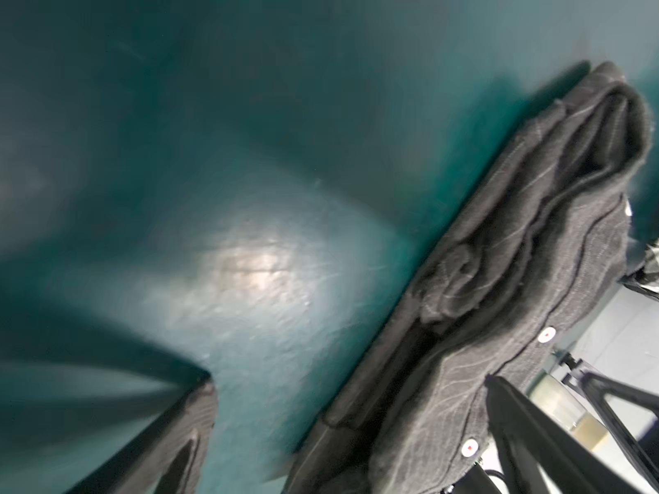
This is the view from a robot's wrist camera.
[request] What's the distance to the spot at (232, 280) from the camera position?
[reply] 0.080 m
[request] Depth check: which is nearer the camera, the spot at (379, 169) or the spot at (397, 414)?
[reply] The spot at (379, 169)
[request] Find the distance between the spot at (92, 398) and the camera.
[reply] 0.078 m
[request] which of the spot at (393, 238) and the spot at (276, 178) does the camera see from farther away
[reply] The spot at (393, 238)
